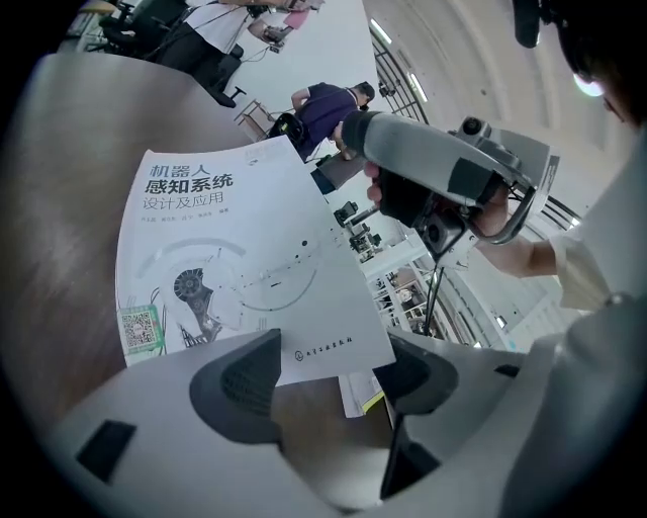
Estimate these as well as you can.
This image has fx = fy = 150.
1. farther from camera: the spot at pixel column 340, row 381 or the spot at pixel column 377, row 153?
spot at pixel column 340, row 381
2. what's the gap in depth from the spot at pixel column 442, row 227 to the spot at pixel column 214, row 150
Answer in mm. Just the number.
109
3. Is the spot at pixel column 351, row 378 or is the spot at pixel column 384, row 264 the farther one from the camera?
spot at pixel column 384, row 264
